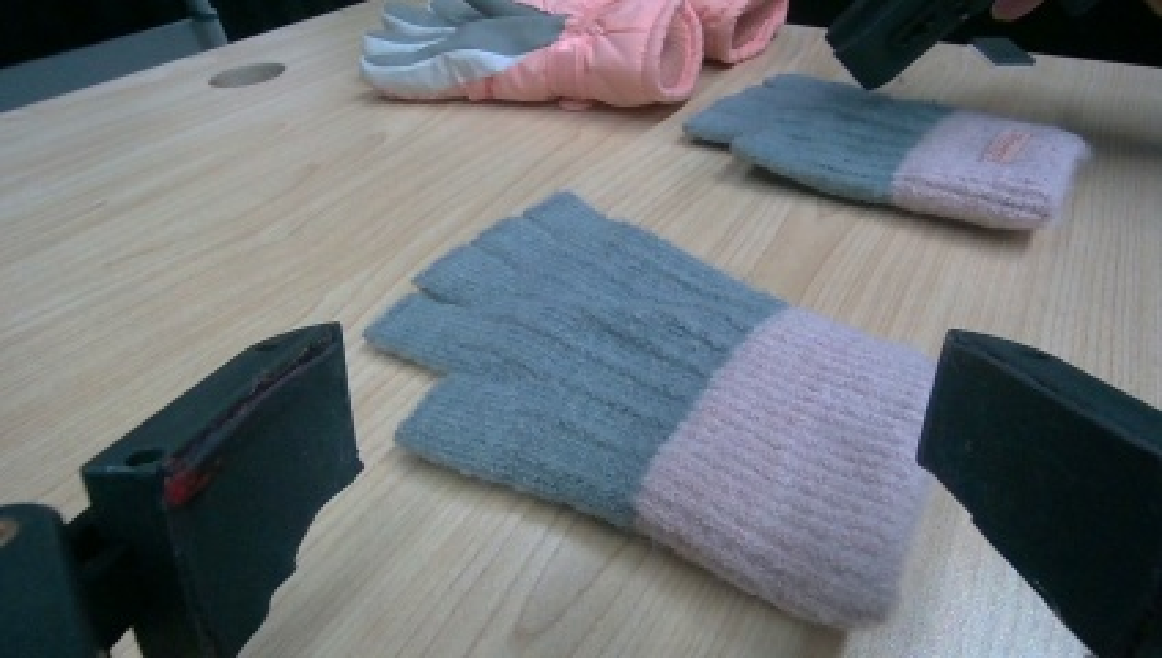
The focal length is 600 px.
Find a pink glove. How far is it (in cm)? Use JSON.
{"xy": [612, 50], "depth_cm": 29.0}
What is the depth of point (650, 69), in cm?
28.5
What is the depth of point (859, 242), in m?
0.218
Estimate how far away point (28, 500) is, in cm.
15.2
